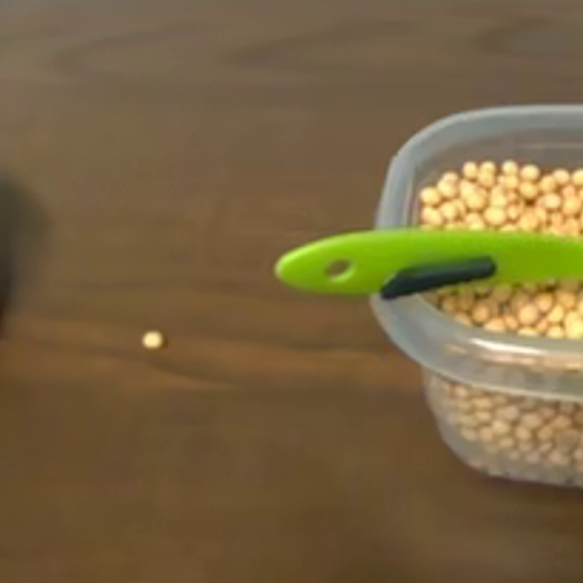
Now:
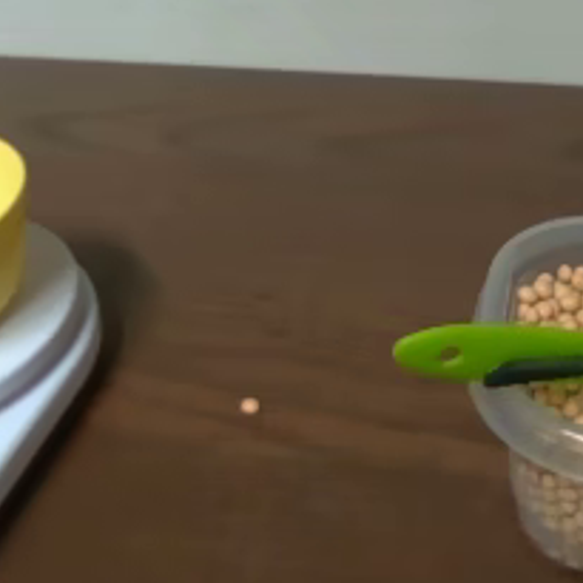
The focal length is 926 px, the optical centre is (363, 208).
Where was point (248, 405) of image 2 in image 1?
[151, 338]
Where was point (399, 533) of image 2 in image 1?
[316, 457]
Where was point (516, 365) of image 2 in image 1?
[413, 273]
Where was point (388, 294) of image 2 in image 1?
[295, 208]
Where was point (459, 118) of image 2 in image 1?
[363, 18]
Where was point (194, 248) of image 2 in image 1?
[87, 178]
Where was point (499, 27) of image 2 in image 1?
out of view
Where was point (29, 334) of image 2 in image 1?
out of view
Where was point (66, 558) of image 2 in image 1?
out of view
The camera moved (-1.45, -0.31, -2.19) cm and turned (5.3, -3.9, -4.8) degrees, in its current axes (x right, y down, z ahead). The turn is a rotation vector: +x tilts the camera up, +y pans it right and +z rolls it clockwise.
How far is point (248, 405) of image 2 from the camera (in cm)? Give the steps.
Same point in image 1: (151, 338)
Lens distortion: small
Without the rotation = (151, 338) rotated by (-5.3, 3.9, 4.8) degrees = (200, 409)
Shift in x = 200 - 248 = -48 px
Pixels from centre = 200 - 363 = -163 px
Depth = (focal length * move right - pixels from centre * move ahead) / shift = (926 * (-1.45) - (-163) * (-2.19)) / (-48) = (-1342.7 - 356.97) / (-48) = -1699.67 / (-48) = 35.4 cm
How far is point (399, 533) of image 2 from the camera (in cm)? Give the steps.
Same point in image 1: (316, 457)
Lens distortion: small
Without the rotation = (316, 457) rotated by (-5.3, 3.9, 4.8) degrees = (354, 548)
Shift in x = 354 - 399 = -45 px
Pixels from centre = 354 - 363 = -9 px
Depth = (focal length * move right - pixels from centre * move ahead) / shift = (926 * (-1.45) - (-9) * (-2.19)) / (-45) = (-1342.7 - 19.71) / (-45) = -1362.41 / (-45) = 30.3 cm
